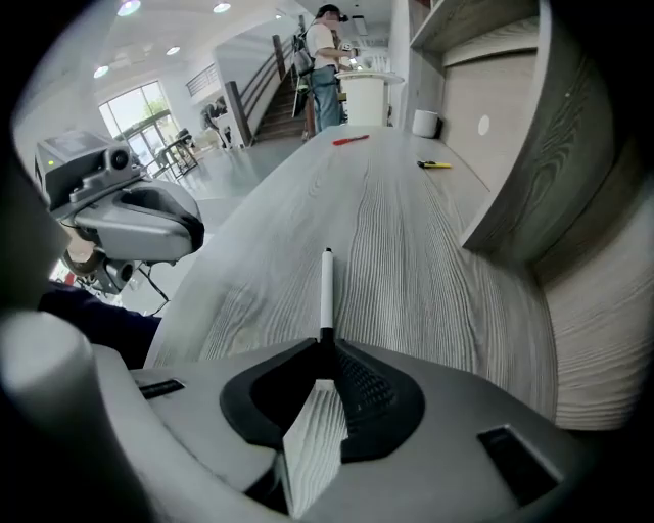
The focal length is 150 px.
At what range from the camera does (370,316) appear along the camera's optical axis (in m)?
0.12

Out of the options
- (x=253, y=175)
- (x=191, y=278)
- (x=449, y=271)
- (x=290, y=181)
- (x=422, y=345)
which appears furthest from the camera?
(x=253, y=175)

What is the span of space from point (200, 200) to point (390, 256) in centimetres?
218.3

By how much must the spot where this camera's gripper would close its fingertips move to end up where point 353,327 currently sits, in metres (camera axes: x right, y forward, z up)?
(0.028, 0.006, 0.001)

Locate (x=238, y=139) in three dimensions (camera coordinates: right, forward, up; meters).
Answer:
(-1.708, 2.298, 2.371)

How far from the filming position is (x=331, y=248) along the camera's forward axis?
0.16 meters

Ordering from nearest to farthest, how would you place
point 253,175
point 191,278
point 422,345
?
point 422,345, point 191,278, point 253,175

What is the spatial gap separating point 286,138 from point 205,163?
190.9 centimetres

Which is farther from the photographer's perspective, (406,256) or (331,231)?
(331,231)

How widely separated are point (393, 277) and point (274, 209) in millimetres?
182

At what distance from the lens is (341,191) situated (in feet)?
0.72

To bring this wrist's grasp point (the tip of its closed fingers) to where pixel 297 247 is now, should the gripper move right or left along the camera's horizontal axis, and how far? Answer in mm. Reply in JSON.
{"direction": "left", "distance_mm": 24}

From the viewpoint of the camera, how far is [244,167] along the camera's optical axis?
1771mm

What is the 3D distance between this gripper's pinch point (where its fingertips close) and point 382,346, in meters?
0.05

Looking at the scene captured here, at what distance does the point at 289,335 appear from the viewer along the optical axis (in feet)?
0.37

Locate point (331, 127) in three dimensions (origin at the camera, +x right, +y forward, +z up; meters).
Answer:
(0.024, 0.546, 0.582)

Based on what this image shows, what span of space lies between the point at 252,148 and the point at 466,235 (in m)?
3.29

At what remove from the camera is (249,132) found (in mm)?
2276

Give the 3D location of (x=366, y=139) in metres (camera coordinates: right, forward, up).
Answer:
(0.121, 0.386, 0.366)

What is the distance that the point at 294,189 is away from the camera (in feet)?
0.78

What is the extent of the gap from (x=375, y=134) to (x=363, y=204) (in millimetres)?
439

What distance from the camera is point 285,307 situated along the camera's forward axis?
12.8 cm

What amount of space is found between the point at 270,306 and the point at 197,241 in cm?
7.9

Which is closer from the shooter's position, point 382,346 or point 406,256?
point 382,346

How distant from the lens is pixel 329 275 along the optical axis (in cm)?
13.4

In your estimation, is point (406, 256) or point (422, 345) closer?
point (422, 345)
